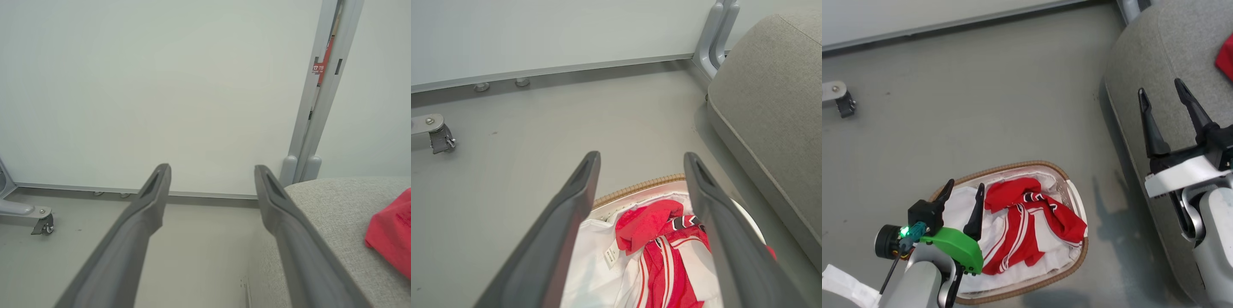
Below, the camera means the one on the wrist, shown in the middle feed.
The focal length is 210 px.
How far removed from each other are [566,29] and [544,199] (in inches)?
16.14

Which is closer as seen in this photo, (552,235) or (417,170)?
(552,235)

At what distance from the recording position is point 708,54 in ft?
2.265

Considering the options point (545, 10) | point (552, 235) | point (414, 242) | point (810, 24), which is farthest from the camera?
point (545, 10)

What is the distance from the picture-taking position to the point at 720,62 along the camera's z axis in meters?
0.703

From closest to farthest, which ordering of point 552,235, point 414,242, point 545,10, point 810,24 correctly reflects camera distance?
point 552,235
point 810,24
point 414,242
point 545,10

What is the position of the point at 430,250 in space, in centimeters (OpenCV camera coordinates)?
(-35.0, 18.2, 39.8)

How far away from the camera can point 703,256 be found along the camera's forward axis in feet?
1.080

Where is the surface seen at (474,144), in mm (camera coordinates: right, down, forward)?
(-346, -22, 537)

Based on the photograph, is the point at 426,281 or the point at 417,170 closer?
the point at 426,281

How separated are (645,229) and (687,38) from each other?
61.9 cm

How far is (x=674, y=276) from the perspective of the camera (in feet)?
1.021

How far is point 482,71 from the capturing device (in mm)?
547

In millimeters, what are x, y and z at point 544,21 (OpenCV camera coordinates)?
(-165, -306, 500)

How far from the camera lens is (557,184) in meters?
0.491

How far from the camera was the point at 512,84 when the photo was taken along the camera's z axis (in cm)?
66.6

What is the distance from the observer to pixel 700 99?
2.276ft

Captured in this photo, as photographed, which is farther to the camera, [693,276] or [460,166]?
[460,166]

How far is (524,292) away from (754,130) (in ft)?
1.560

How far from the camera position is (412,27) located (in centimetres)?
43.2

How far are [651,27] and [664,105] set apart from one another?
222 mm

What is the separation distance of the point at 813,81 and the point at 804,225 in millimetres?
258

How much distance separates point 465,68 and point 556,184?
360 millimetres
